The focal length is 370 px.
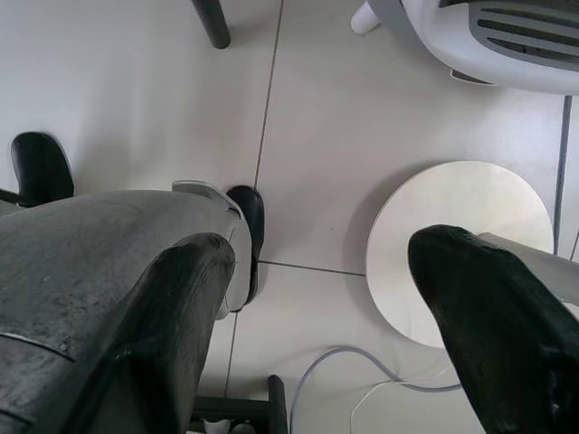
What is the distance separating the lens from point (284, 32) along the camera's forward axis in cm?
58.7

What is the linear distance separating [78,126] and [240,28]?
300mm

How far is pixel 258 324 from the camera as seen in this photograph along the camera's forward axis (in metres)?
0.648

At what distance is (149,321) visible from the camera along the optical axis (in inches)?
2.39

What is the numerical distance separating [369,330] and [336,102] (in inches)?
15.75

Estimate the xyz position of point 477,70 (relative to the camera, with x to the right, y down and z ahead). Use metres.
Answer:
(0.192, -0.145, 0.373)

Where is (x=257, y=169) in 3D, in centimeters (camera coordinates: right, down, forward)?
(-5.4, -7.1, 61.1)

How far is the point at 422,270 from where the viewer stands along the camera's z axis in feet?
0.324

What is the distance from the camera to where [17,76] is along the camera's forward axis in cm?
55.9

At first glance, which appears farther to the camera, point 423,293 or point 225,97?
point 225,97

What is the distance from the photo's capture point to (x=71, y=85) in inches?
22.32

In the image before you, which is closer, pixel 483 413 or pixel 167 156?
pixel 483 413

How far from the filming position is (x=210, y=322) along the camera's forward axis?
86 mm

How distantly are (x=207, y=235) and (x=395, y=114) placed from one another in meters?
0.562

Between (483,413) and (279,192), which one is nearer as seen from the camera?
(483,413)

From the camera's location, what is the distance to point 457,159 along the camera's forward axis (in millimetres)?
597

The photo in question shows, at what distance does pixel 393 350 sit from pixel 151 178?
514mm

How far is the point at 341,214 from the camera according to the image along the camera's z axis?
61.7 cm

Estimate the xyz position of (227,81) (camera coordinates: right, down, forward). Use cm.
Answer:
(-9.9, -20.7, 58.3)

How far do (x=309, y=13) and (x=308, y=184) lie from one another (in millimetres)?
275
